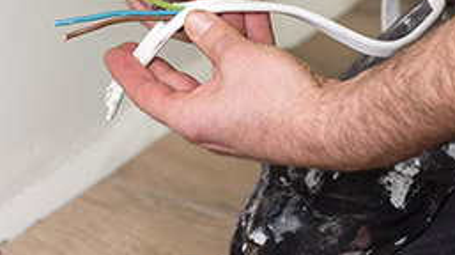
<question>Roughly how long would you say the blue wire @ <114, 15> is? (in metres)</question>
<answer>~0.089 metres</answer>
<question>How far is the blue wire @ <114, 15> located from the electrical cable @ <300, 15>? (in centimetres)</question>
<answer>~13.4 centimetres</answer>
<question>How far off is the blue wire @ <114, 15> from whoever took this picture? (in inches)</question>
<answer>~52.3 inches</answer>
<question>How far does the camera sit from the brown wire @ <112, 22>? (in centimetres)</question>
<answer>~134.1 centimetres</answer>
